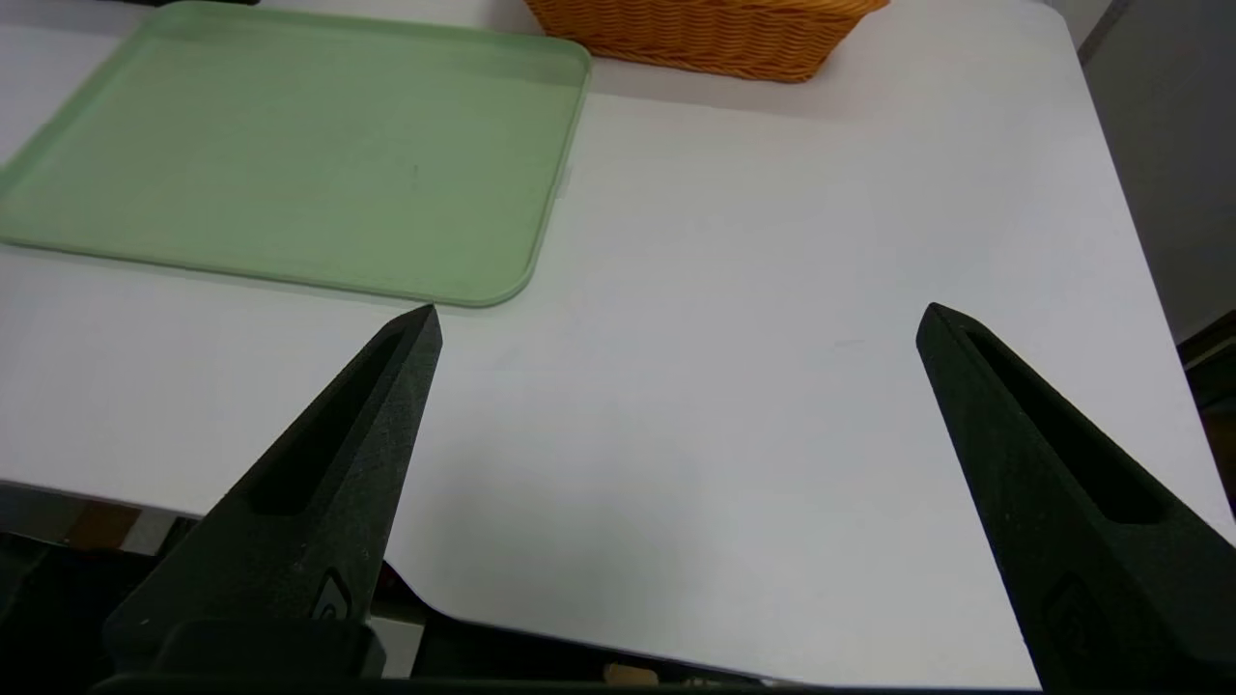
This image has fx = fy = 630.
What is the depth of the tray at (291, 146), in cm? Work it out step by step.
Actual size ≈ 38.2 cm
Edges: (58, 110), (562, 179)
Size in the image = sqrt((562 - 58)^2 + (179 - 110)^2) = 509 px
Depth = focal length * actual size / size in the image = 630 * 38.2 / 509 = 47.3 cm
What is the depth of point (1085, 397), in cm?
36.1
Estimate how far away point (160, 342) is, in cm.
37.3
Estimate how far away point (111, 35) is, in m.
0.52
